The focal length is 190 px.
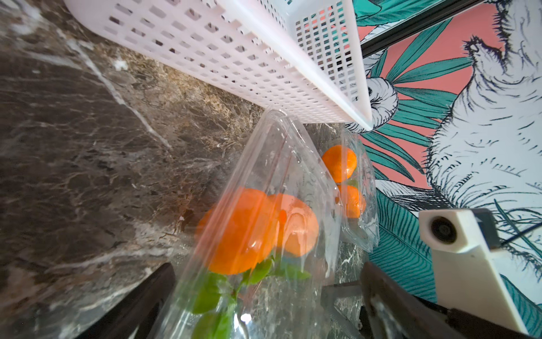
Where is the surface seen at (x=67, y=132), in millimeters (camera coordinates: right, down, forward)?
(-110, -17, 105)

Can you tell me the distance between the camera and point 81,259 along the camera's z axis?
101mm

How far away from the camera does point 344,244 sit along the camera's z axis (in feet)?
1.307

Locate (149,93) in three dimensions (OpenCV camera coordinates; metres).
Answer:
(-0.087, -0.049, 0.142)

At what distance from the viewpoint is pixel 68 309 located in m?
0.095

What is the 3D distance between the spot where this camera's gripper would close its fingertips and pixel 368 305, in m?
0.051

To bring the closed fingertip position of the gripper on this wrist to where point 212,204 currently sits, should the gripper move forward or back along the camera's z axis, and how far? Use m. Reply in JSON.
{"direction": "forward", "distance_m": 0.074}

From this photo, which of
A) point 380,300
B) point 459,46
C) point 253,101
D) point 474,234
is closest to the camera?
point 380,300

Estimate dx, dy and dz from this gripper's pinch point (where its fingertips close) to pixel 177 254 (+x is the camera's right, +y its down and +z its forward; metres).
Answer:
(-0.065, 0.012, 0.045)

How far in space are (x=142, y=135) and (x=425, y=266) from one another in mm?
692

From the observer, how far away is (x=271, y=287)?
20.9 cm

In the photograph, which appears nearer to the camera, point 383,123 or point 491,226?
point 491,226

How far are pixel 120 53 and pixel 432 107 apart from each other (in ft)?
2.129

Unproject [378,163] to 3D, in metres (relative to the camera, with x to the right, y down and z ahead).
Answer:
(0.338, -0.004, 0.573)

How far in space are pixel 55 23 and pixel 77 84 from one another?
0.032 meters

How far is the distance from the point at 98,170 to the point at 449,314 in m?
0.250

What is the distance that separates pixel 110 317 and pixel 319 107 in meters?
0.213

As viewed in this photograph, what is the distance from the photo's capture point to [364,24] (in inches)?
19.72

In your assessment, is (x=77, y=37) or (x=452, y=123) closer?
(x=77, y=37)

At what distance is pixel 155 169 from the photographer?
0.137m

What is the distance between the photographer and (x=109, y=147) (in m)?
0.118

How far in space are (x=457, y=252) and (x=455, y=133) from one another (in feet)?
1.571

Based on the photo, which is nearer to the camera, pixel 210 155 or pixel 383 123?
pixel 210 155

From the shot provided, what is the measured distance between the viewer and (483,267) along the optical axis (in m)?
0.131

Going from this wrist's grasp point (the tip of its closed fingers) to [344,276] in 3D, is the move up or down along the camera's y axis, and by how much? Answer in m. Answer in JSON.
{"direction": "down", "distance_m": 0.152}

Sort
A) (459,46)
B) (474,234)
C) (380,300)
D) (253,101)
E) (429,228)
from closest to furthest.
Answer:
(380,300) < (474,234) < (429,228) < (253,101) < (459,46)

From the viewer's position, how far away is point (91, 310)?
101 mm
